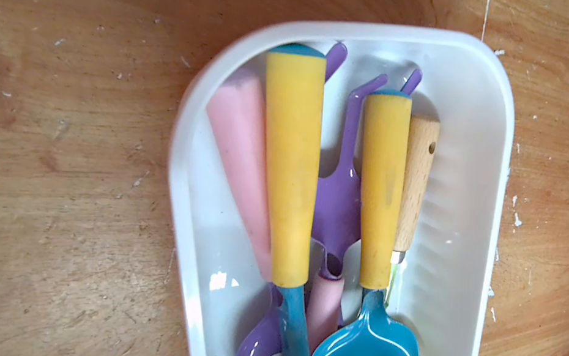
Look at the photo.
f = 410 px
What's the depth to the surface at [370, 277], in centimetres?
21.9 cm
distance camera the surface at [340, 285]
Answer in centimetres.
22.9 cm
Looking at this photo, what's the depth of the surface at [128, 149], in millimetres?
201 mm
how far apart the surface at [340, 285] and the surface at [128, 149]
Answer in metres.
0.122 m
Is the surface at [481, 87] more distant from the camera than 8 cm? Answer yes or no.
yes
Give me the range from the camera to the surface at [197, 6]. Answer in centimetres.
19.4 cm
